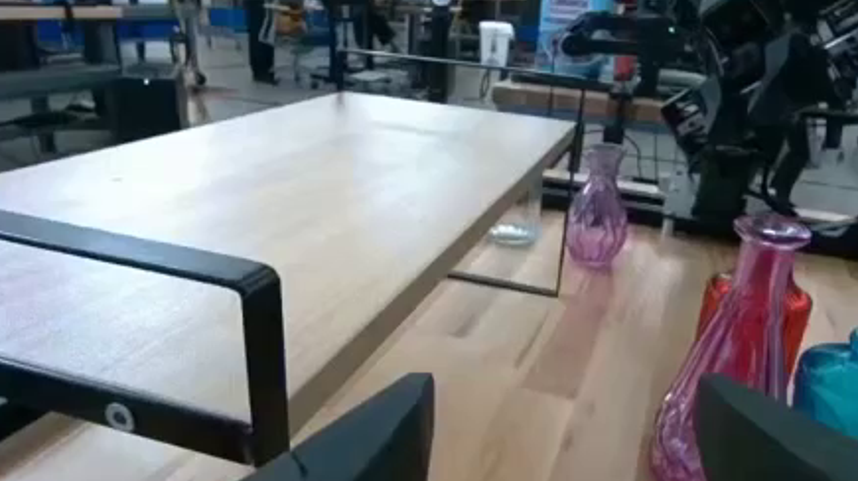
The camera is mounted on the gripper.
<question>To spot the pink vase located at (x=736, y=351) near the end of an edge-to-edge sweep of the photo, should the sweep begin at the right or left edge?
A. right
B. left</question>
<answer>B</answer>
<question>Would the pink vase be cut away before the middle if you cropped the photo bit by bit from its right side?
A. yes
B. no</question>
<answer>A</answer>
